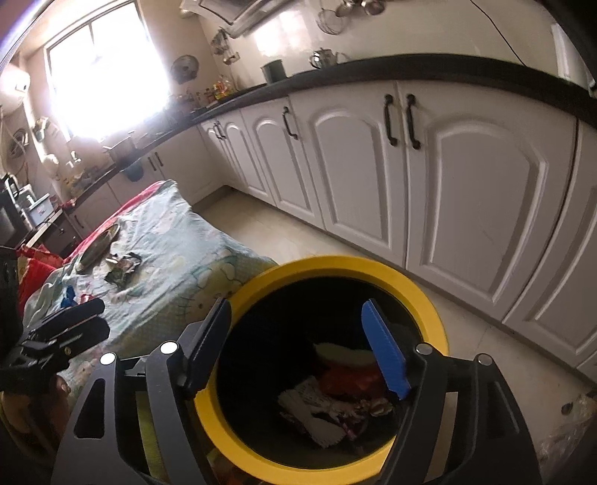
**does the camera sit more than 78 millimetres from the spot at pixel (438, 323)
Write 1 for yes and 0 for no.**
1

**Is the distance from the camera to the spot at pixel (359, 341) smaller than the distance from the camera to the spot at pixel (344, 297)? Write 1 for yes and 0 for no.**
0

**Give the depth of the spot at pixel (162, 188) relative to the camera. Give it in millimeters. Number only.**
649

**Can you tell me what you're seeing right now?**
I see a kitchen with white cabinets and a dark countertop, a cloth-covered table on the left, and my gripper above a yellow-rimmed bin with some rubbish in it.

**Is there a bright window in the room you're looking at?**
Yes, there is a bright window at the upper left.

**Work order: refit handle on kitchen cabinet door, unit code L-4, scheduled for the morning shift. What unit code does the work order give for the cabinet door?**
The work order gives the unit code L-4.

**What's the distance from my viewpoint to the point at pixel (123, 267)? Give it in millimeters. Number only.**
323

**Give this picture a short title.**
Gripper Over a Kitchen Bin

